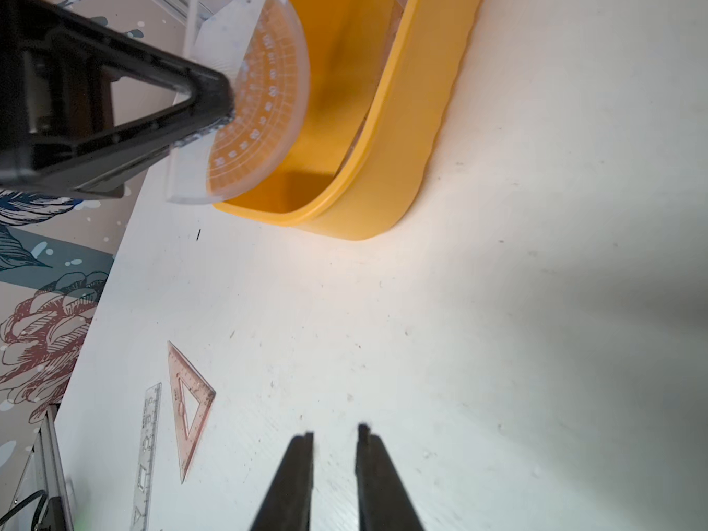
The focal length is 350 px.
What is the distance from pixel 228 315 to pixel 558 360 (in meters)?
0.239

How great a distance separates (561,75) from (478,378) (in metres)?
0.137

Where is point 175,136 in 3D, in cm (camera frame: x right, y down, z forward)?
(-7.6, -5.1, 14.1)

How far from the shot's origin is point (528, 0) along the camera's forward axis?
0.193 metres

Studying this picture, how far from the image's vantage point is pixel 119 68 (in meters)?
0.132

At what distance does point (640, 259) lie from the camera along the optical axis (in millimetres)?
137

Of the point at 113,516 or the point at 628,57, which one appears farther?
the point at 113,516

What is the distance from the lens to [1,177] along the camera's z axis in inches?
4.37

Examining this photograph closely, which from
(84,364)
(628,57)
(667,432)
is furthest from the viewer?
(84,364)

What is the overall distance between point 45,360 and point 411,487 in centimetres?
69.1

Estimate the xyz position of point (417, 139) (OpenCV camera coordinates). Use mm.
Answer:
(33, -61, 184)

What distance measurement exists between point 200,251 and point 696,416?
0.367 metres

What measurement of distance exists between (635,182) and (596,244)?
0.085 ft

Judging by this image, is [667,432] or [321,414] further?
[321,414]

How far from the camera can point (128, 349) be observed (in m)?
0.418

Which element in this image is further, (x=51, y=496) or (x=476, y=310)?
(x=51, y=496)

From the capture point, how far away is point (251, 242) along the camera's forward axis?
11.87 inches

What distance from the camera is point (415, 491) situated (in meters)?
0.164

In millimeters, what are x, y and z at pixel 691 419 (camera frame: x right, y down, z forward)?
(105, 45, 120)

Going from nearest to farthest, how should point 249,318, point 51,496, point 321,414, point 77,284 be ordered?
point 321,414, point 249,318, point 51,496, point 77,284

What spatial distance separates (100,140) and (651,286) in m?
0.209

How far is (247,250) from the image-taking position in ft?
0.993

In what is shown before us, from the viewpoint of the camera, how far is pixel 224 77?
14.1 cm
